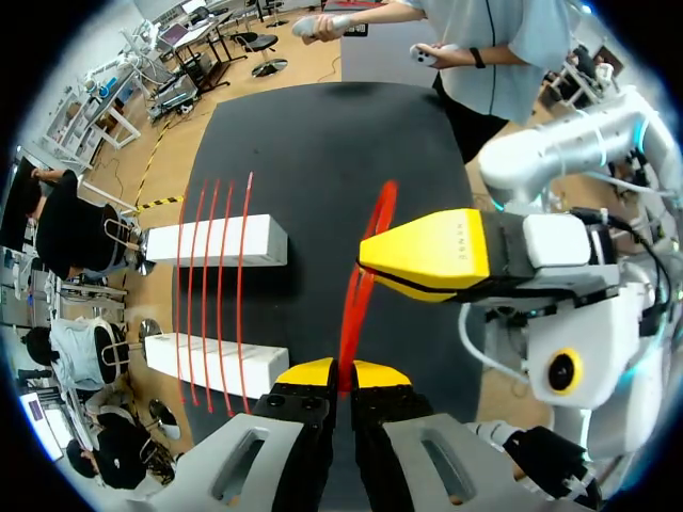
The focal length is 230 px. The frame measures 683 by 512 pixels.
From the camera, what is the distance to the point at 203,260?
0.336 m

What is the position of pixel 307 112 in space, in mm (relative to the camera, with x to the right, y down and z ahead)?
(-101, -391, 484)

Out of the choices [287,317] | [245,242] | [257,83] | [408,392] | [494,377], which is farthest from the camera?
[257,83]

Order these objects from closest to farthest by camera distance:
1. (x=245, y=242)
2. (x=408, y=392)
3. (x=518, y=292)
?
(x=408, y=392)
(x=518, y=292)
(x=245, y=242)

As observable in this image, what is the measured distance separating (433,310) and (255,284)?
347 millimetres

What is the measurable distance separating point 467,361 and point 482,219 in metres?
0.428

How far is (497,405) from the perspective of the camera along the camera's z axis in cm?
103.3

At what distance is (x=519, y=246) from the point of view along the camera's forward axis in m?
0.065

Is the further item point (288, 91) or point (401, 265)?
point (288, 91)

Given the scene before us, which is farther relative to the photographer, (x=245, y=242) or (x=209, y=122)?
(x=209, y=122)

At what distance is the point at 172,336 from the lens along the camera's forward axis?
342mm

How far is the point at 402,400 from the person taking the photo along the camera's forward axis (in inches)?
2.52

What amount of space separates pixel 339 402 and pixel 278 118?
2.210 feet

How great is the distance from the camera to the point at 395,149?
0.460m

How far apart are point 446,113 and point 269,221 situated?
1.824 feet

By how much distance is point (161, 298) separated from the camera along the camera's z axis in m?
1.216

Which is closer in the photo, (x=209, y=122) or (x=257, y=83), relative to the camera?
(x=209, y=122)

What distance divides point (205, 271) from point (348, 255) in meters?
0.255

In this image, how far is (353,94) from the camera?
496 mm

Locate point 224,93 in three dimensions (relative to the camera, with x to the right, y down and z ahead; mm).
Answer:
(-1193, -1666, 1493)

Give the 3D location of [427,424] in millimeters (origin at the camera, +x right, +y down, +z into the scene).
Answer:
(24, 47, 51)

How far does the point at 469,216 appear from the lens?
7.3cm

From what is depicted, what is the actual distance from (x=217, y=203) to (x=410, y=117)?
51.9 cm
